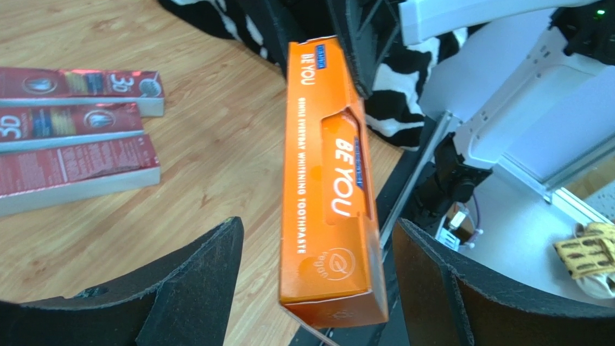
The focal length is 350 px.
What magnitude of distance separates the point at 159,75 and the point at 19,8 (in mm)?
231

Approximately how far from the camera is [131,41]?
2.030ft

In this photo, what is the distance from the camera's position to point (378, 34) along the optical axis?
24.3cm

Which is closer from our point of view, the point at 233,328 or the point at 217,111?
the point at 233,328

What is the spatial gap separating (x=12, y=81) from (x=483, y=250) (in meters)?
0.753

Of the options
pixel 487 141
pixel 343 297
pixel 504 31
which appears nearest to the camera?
pixel 343 297

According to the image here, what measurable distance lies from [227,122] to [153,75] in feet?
0.419

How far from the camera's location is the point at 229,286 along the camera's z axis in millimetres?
127

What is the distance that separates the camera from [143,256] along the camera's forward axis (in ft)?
1.394

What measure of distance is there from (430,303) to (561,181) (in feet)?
2.839

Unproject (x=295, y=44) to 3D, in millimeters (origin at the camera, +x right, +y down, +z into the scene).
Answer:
(-7, -76, 213)

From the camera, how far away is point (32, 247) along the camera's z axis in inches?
15.42

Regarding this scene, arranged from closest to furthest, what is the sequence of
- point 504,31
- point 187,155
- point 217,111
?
point 187,155
point 217,111
point 504,31

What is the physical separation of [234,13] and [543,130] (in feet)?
2.217

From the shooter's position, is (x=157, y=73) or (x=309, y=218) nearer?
(x=309, y=218)

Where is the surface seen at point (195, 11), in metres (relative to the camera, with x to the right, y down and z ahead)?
(-0.217, -0.313, 0.695)

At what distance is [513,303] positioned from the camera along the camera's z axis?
65mm

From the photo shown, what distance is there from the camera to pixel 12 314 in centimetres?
4.1

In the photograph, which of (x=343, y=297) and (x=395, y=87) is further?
(x=395, y=87)

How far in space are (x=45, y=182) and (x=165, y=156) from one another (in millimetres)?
149

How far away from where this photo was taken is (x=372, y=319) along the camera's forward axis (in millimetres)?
125

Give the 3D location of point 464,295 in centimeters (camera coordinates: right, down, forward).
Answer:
(3.5, 2.7, 7.6)

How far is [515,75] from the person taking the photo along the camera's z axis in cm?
42.5
